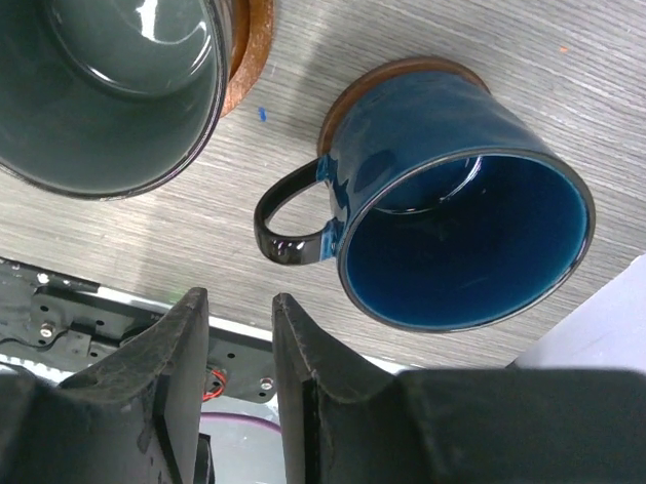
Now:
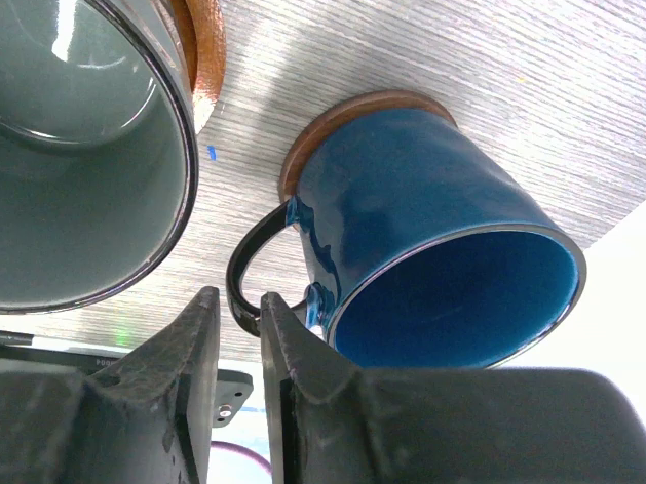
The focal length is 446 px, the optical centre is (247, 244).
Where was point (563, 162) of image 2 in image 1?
[617, 140]
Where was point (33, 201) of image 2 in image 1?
[106, 126]
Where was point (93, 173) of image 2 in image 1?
[156, 113]
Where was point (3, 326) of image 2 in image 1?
[75, 272]
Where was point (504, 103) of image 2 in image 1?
[548, 73]
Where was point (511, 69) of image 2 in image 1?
[553, 38]
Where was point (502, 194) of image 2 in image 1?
[515, 127]
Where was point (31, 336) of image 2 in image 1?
[97, 285]
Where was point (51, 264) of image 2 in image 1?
[113, 165]
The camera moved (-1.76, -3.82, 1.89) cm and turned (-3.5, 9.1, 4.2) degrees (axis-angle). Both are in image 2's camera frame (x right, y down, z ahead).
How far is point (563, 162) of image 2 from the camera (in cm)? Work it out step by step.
Match in image 1: (617, 140)
Lens distortion: small
With the camera's turn undone = (617, 140) rotated by (3.5, -9.1, -4.2) degrees = (507, 101)
Disparity in y = 101 - 162 = -61 px
Pixels from centre = 101 - 244 = -143 px
Depth = (focal length * move down - pixels from centre * move ahead) / disparity = (446 * (-3.82) - (-143) * 1.89) / (-61) = (-1703.72 - (-270.27)) / (-61) = -1433.45 / (-61) = 23.5 cm
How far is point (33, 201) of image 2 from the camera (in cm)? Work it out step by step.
Match in image 1: (106, 126)
Lens distortion: small
With the camera's turn undone = (106, 126) rotated by (3.5, -9.1, -4.2) degrees = (9, 101)
Disparity in y = 101 - 201 = -100 px
Pixels from centre = 101 - 244 = -143 px
Depth = (focal length * move down - pixels from centre * move ahead) / disparity = (446 * (-3.82) - (-143) * 1.89) / (-100) = (-1703.72 - (-270.27)) / (-100) = -1433.45 / (-100) = 14.3 cm
